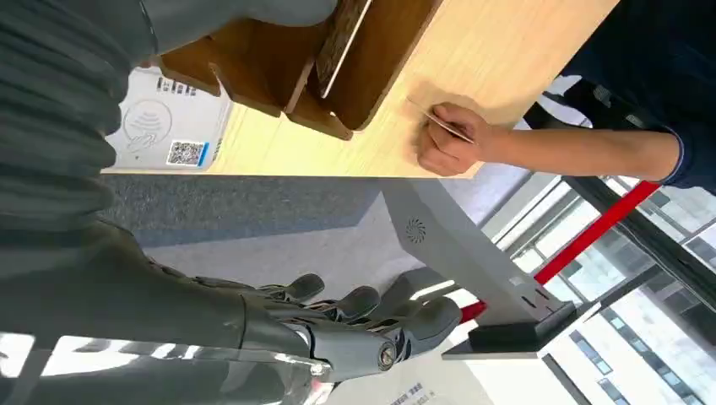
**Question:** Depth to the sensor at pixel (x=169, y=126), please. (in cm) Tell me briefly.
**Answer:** The camera sees the sensor at pixel (x=169, y=126) at a depth of 23.3cm.

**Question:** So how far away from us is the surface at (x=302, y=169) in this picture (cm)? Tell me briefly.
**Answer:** The z-distance from the camera to the surface at (x=302, y=169) is 37.3cm.

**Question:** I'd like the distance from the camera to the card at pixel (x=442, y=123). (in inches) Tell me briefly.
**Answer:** Relative to the camera, the card at pixel (x=442, y=123) sits at a depth of 16.3in.

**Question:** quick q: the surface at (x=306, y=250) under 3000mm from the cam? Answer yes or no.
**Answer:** Yes

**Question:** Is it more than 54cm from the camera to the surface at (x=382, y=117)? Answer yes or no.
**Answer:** No

